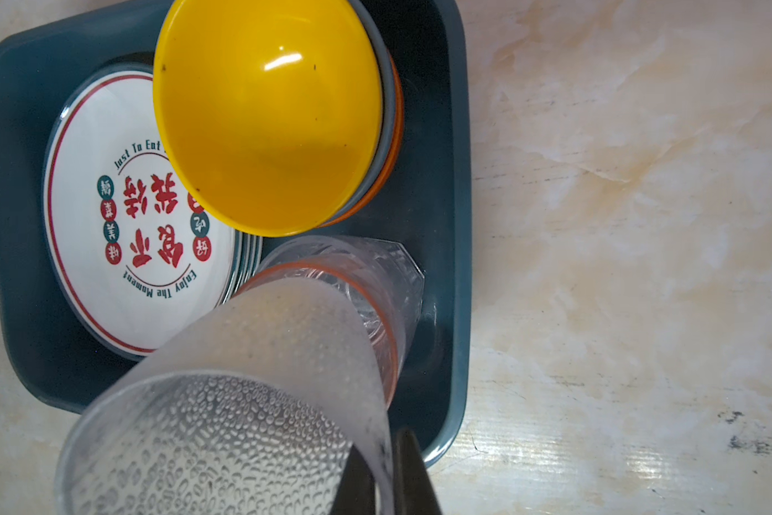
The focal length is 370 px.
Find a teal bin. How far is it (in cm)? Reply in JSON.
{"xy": [17, 154], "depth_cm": 28.8}
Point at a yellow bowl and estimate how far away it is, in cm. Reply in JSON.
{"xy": [264, 90], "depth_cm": 20.2}
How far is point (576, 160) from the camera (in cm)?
21.6
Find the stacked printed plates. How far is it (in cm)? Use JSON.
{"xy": [98, 223], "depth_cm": 30.7}
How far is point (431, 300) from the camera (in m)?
0.245
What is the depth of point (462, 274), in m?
0.171
